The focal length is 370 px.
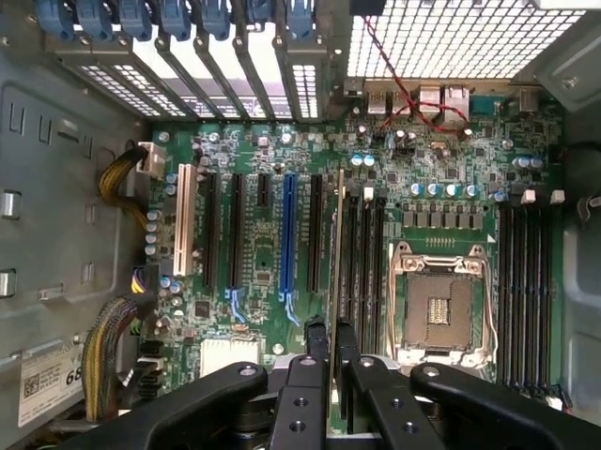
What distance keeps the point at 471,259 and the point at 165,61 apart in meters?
0.244

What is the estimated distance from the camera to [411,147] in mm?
276

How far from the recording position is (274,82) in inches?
8.80

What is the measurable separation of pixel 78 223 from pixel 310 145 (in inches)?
6.73

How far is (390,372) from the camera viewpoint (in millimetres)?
106

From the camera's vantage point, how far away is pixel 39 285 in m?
0.198

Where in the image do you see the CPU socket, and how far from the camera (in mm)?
(438,310), 277 mm

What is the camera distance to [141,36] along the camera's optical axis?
18.3 centimetres

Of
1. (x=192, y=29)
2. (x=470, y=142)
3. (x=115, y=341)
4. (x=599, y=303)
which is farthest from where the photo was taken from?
(x=470, y=142)

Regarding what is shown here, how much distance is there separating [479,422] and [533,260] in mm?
227

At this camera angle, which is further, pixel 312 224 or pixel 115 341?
pixel 312 224

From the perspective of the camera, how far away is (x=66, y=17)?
181 millimetres

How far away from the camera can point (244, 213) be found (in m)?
0.291

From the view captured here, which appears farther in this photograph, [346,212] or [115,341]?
[346,212]

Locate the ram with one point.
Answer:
(336,244)

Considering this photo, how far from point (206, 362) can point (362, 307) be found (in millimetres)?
125

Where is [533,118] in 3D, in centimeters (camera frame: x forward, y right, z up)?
(28.1, 18.0, 8.5)

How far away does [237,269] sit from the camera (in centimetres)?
28.1

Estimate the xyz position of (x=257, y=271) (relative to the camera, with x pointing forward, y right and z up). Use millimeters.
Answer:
(290, -33, -33)
